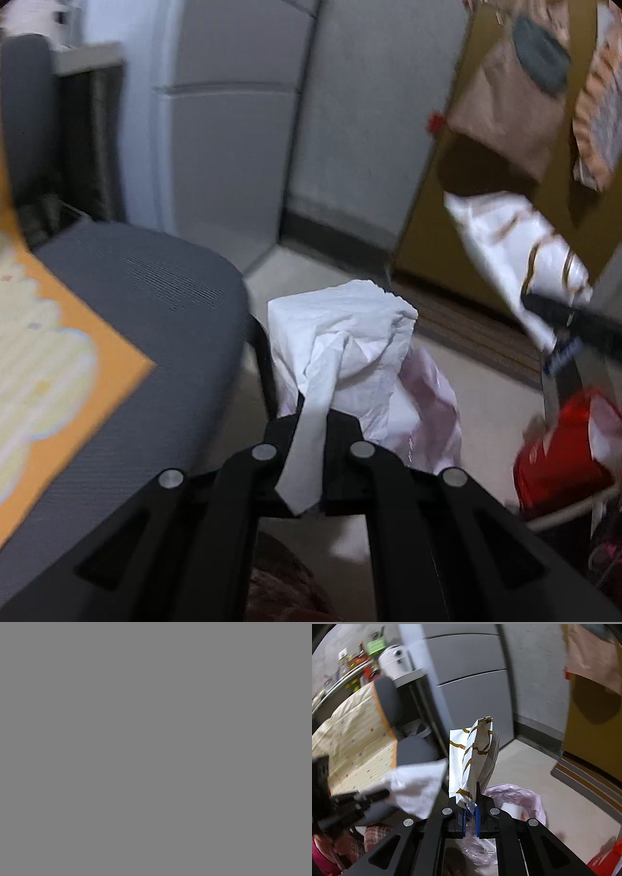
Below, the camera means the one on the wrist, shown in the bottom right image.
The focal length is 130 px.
Point (441, 697) has a depth from the camera of 60.0 cm.
Along the camera's viewing axis, point (463, 688) is 61.4 cm out.
In terms of distance to the camera, between the white-and-gold wrapper at (468, 759) and point (565, 770) the larger belongs to point (565, 770).
In camera coordinates, point (539, 741) has a depth of 90.0 cm.
Point (446, 685) is at a depth of 56.3 cm.
